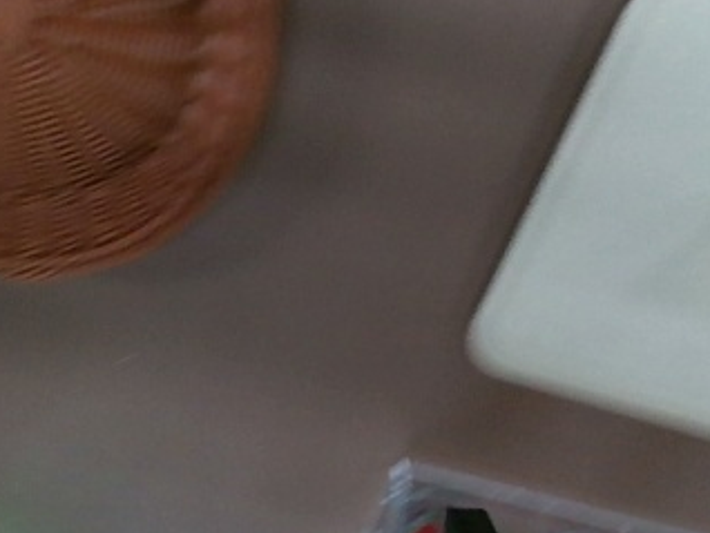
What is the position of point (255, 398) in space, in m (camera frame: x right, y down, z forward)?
(-0.070, 0.091, 0.599)

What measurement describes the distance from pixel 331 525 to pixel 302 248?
235 millimetres

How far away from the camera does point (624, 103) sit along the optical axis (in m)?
0.501

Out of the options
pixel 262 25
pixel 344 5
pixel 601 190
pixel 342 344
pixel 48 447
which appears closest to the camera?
pixel 262 25

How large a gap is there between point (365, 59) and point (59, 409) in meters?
0.328

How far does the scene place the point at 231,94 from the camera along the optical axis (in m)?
0.447

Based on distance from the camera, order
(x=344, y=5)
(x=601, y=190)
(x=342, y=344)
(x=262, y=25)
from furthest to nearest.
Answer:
(x=342, y=344) → (x=601, y=190) → (x=344, y=5) → (x=262, y=25)

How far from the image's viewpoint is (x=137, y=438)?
2.016ft

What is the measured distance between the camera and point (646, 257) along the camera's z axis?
54.8 cm

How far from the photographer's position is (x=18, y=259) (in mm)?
480

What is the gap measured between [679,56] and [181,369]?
1.185 ft

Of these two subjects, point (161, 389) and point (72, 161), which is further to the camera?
point (161, 389)

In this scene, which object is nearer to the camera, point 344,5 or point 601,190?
point 344,5

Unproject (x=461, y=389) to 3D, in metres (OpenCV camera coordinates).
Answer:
(0.070, 0.083, 0.598)

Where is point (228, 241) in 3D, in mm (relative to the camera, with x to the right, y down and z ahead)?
(-80, -16, 540)

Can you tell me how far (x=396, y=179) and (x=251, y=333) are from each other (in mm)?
143

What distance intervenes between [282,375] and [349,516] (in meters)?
0.135

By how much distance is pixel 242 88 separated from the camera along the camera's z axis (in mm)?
440

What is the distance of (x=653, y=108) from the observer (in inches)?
19.82

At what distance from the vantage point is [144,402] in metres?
0.599

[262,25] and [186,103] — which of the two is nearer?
[262,25]

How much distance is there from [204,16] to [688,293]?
0.340 m

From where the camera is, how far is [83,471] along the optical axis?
0.629m
